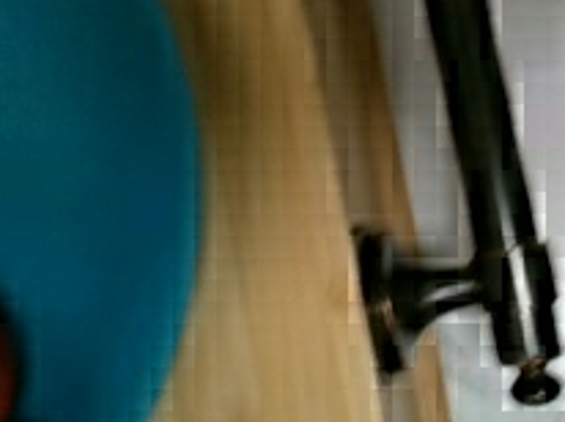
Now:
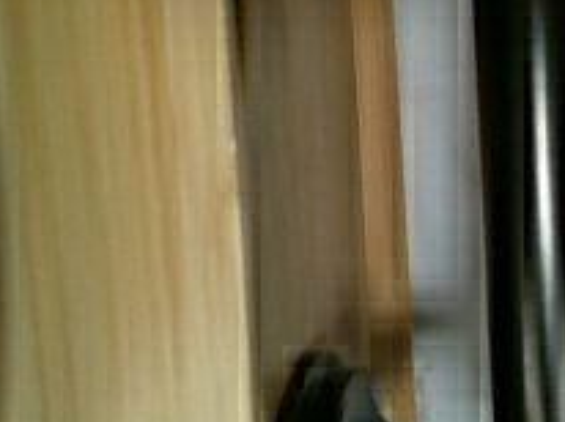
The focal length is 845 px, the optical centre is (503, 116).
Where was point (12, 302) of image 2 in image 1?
[210, 161]
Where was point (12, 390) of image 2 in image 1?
[213, 206]
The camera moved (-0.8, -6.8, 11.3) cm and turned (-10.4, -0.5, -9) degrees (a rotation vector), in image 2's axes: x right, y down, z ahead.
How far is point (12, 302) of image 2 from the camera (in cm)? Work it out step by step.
In image 1: (210, 161)
Lens distortion: small
With the camera's turn undone = (210, 161) rotated by (10.4, 0.5, 9) degrees = (223, -39)
Disparity in y = -39 - 302 = -341 px
Pixels from centre = -39 - 116 = -155 px
Depth = (focal length * move down - pixels from centre * move ahead) / disparity = (845 * (-6.8) - (-155) * 11.3) / (-341) = (-5746 - (-1751.5)) / (-341) = -3994.5 / (-341) = 11.7 cm
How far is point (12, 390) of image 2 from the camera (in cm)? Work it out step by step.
In image 1: (213, 206)
Lens distortion: small
With the camera's turn undone = (213, 206) rotated by (10.4, 0.5, 9) degrees = (222, 7)
Disparity in y = 7 - 390 = -383 px
Pixels from centre = 7 - 116 = -109 px
Depth = (focal length * move down - pixels from centre * move ahead) / disparity = (845 * (-6.8) - (-109) * 11.3) / (-383) = (-5746 - (-1231.7)) / (-383) = -4514.3 / (-383) = 11.8 cm
